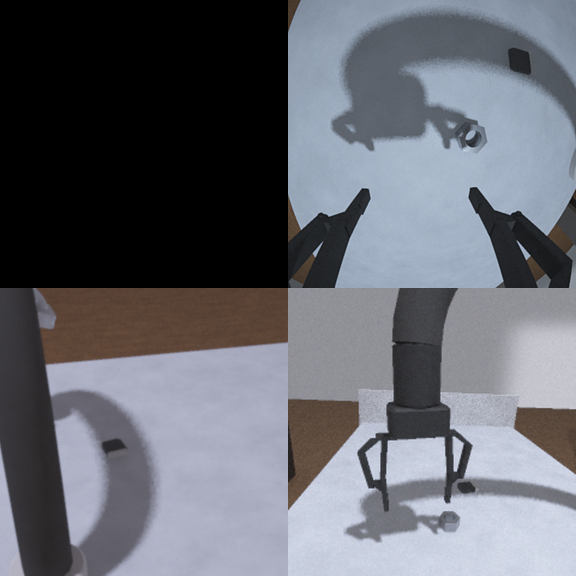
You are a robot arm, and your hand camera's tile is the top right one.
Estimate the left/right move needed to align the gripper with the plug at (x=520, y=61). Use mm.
129 millimeters right
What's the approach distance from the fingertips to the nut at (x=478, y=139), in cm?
approx. 6 centimeters
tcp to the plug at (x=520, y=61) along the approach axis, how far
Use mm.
approx. 60 millimeters
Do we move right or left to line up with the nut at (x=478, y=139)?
right
